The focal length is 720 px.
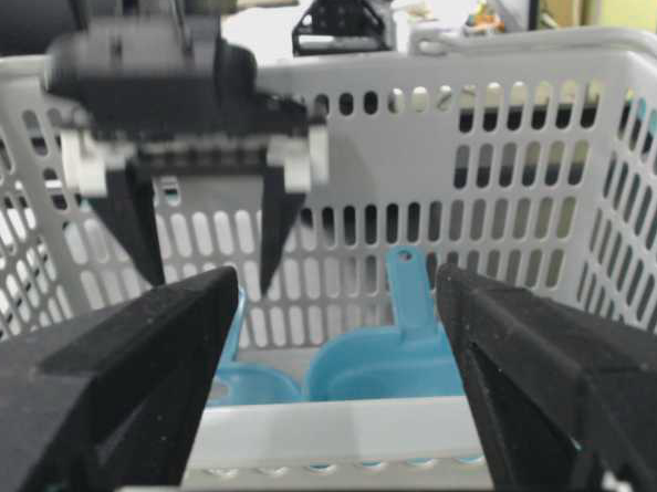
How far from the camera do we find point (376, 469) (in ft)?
0.756

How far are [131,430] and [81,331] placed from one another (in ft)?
0.078

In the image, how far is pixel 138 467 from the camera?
0.116 meters

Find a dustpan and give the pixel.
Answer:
(388, 363)

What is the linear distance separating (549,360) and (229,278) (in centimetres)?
7.6

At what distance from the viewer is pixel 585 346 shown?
0.311 feet

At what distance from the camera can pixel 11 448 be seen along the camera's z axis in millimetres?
78

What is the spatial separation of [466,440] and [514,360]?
0.321 ft

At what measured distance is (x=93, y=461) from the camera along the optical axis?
87 millimetres

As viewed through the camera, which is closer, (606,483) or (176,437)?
(606,483)

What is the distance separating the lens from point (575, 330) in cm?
10.2

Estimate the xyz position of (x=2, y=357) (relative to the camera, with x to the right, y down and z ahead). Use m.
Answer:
(-0.042, 0.014, 0.091)

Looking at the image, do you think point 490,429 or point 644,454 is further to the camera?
point 490,429

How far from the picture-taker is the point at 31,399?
81 millimetres

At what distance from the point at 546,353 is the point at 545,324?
0.012 metres

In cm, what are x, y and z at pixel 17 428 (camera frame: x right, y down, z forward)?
(-3.4, 2.0, 7.9)

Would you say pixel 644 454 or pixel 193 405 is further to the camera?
pixel 193 405

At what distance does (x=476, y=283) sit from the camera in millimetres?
133
